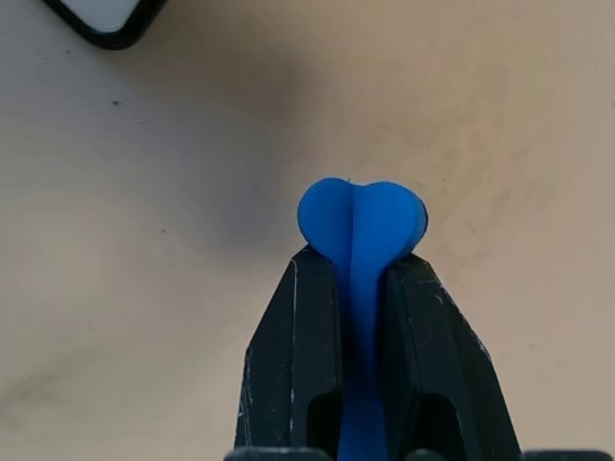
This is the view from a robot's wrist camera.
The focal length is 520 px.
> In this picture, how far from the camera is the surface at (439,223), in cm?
18.8 cm
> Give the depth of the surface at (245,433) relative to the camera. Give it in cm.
7.4 cm
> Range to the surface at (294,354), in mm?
84 mm
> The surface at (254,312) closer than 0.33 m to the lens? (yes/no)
Yes
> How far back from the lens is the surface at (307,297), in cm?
9.5 cm
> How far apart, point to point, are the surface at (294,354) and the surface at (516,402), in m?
0.163 m
